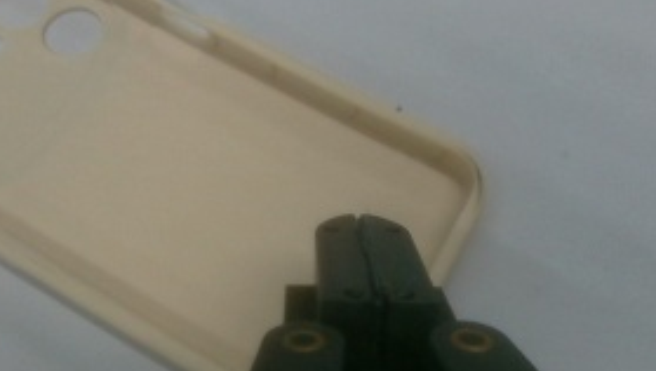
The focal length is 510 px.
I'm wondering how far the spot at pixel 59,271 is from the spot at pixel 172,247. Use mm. Around 30 millimeters.
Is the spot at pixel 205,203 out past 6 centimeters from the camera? Yep.
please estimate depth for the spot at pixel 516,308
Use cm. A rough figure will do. Around 13 centimeters.
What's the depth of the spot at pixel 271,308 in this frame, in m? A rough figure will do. Around 0.13 meters.
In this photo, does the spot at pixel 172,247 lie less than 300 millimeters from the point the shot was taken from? Yep.
